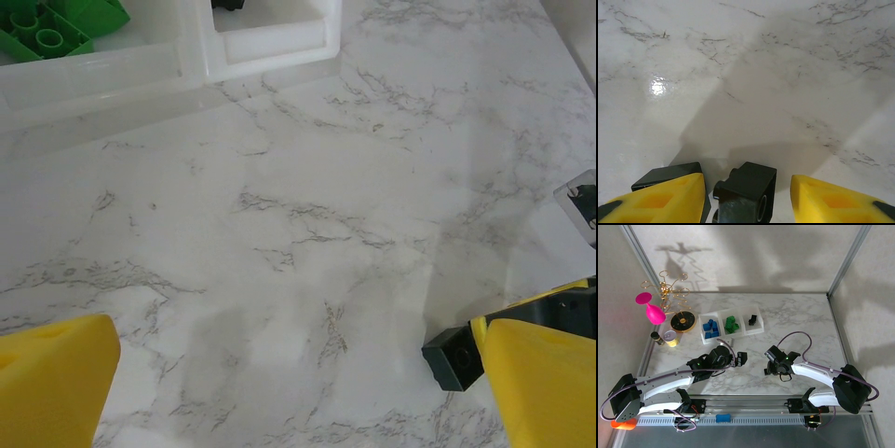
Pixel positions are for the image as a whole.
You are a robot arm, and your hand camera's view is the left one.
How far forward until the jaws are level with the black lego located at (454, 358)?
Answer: 9.9cm along the approach axis.
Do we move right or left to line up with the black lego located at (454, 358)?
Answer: Right, I think.
